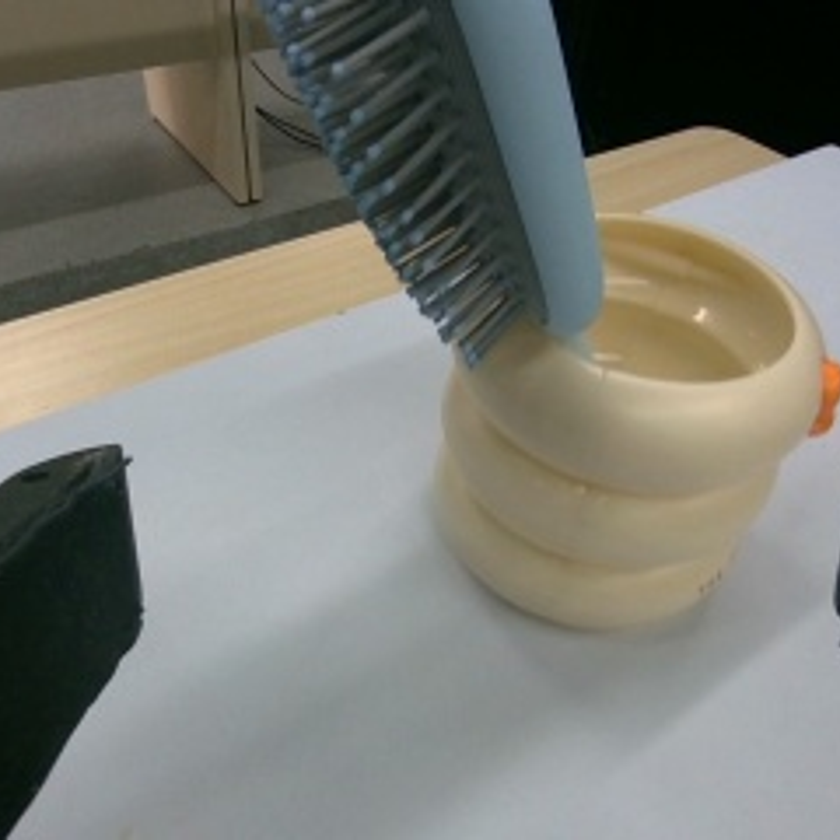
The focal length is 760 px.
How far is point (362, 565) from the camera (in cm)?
26.1
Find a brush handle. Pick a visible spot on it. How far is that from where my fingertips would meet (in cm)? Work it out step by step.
Where the fingertips would meet: pixel (491, 471), depth ≈ 11.4 cm
Brush handle: pixel (558, 232), depth ≈ 14.2 cm
Ahead = object depth - fingertip depth = 14.2 - 11.4 = 2.8 cm
Right of the fingertips ≈ 1.5 cm
Down from the fingertips ≈ -4.3 cm
Distance = √(ahead² + right² + down²) = √(2.8² + 1.5² + (-4.3)²) = 5.3 cm
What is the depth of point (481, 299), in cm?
16.6
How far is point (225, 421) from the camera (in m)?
0.30
